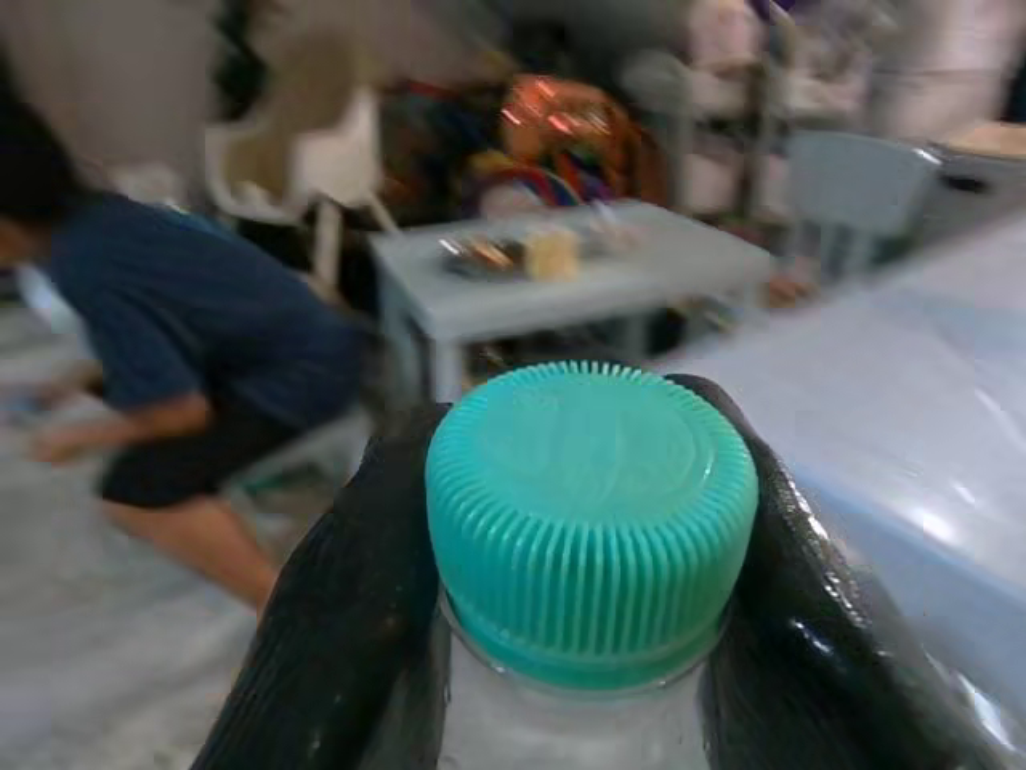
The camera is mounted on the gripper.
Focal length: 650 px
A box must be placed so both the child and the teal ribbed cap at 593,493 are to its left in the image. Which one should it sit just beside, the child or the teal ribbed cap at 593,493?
the teal ribbed cap

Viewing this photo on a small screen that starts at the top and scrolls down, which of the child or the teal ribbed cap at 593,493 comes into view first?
the child

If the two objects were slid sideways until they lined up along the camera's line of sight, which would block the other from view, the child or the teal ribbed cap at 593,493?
the teal ribbed cap

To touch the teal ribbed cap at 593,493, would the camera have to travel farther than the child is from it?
no

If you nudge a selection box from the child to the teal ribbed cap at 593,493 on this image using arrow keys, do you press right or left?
right

